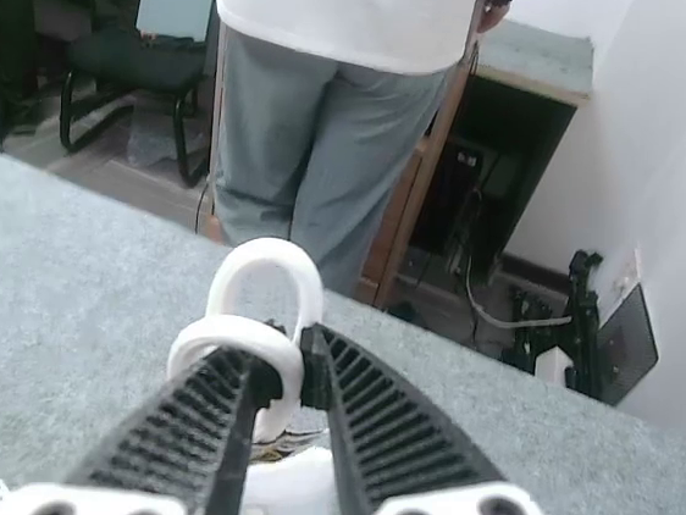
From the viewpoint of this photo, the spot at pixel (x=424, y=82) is 752 millimeters away.
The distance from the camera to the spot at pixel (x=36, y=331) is 470 millimeters.
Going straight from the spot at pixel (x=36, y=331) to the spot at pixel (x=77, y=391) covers 76 millimeters.
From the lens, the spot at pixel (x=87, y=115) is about 2004 millimeters away.
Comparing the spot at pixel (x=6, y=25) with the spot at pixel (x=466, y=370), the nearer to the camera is the spot at pixel (x=466, y=370).
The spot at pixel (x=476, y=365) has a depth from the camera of 536 millimeters.
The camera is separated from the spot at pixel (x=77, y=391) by 436 millimeters.
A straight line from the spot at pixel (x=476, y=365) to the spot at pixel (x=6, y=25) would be 1836 millimeters long.
